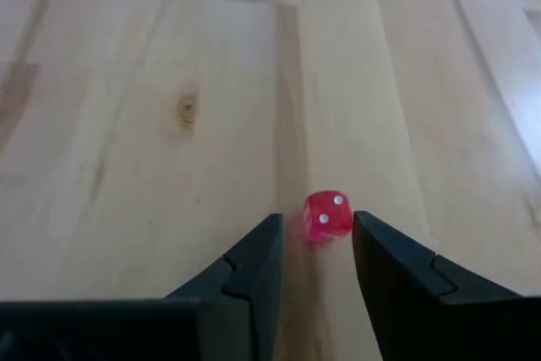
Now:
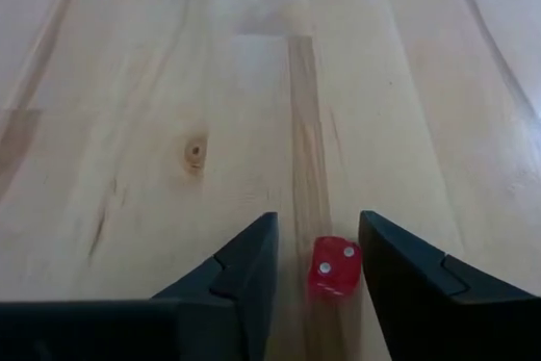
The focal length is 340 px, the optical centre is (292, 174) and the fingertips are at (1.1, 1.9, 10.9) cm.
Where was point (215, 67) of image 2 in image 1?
[206, 31]
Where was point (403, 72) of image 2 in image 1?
[381, 44]
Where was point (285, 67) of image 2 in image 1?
[271, 34]
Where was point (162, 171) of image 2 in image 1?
[157, 124]
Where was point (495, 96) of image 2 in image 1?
[463, 68]
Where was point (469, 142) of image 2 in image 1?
[437, 110]
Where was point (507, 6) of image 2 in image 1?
out of view
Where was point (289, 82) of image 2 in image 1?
[275, 48]
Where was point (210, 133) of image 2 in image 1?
[201, 92]
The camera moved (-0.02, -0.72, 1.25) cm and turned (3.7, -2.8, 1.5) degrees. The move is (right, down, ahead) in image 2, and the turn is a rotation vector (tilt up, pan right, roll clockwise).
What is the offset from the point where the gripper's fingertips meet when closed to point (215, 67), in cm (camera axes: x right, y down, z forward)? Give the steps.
Same point in image 1: (206, 31)
Lens distortion: small
With the camera's turn undone = (206, 31) rotated by (-3.7, 2.8, -1.5) degrees = (222, 60)
Disparity in x = 222 - 215 = 7 px, too small to triangulate
Depth by eye ≈ 13.0 cm
Right of the camera = (x - centre x) * depth / focal length = (215 - 292) * 13.0 / 340 = -2.9 cm
Down from the camera = (y - centre y) * depth / focal length = (67 - 174) * 13.0 / 340 = -4.1 cm
From the fingertips = (right, down, depth) - fingertips = (-2.9, -4.1, 13.0) - (1.1, 1.9, 10.9) = (-4.0, -6.0, 2.1) cm
Would the fingertips close on that exact spot? no
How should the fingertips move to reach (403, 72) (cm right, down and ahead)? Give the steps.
Same point in image 1: (381, 44)
Lens distortion: small
With the camera's turn undone = (381, 44) rotated by (-3.7, 2.8, -1.5) degrees = (394, 65)
Disparity in x = 394 - 403 = -9 px, too small to triangulate
Depth by eye ≈ 13.8 cm
Right of the camera = (x - centre x) * depth / focal length = (403 - 292) * 13.8 / 340 = 4.5 cm
Down from the camera = (y - centre y) * depth / focal length = (72 - 174) * 13.8 / 340 = -4.1 cm
From the fingertips = (right, down, depth) - fingertips = (4.5, -4.1, 13.8) - (1.1, 1.9, 10.9) = (3.4, -6.0, 2.9) cm
Would the fingertips close on that exact spot? no
